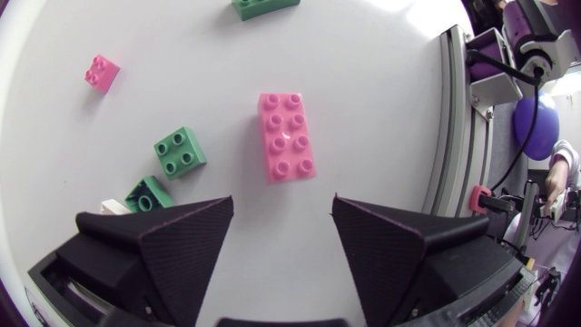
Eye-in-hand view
Query: Estimate the pinkish-red two-by-four brick's real width, not how big it looks in the image. Report lengths in centimeters. Number only.
Result: 3.3
Query: how long is the pinkish-red two-by-four brick actually, not in the image
Report lengths in centimeters. Number only.
Result: 6.3
Query: I want to know how far the pinkish-red two-by-four brick is from the camera. Report lengths in centimeters. Number only.
Result: 14.6
